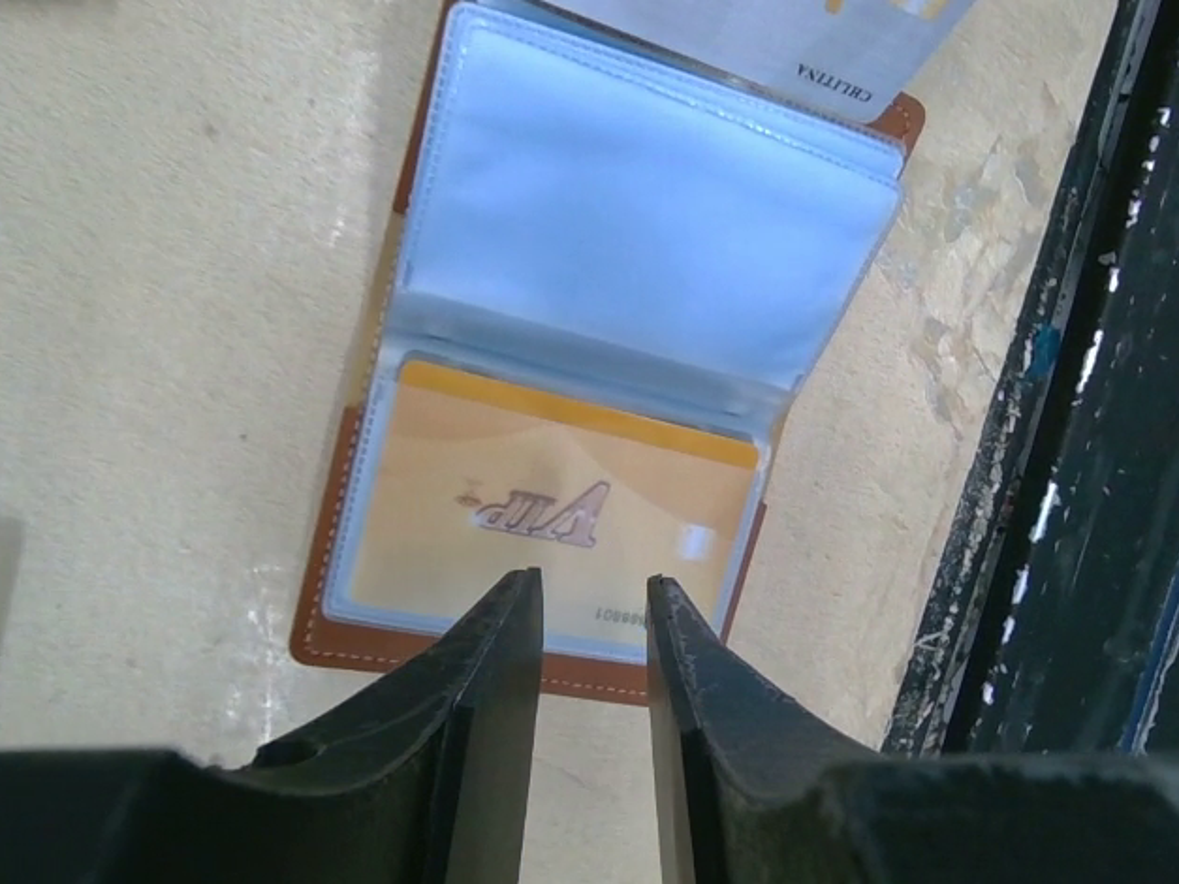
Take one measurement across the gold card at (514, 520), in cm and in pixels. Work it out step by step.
True size: about 8.8 cm
Edges: (371, 485), (735, 574)
Size in the image = sqrt((735 - 371)^2 + (574 - 485)^2) = 375 px
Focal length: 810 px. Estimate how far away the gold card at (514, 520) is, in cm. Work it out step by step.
Distance from the camera = focal length * true size / size in the image = 810 * 8.8 / 375 = 19.0 cm
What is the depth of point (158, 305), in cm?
16.1
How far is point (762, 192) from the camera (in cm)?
16.2
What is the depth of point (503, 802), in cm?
9.5
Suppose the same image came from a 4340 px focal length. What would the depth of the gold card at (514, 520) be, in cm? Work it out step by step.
Distance from the camera = focal length * true size / size in the image = 4340 * 8.8 / 375 = 101.8 cm
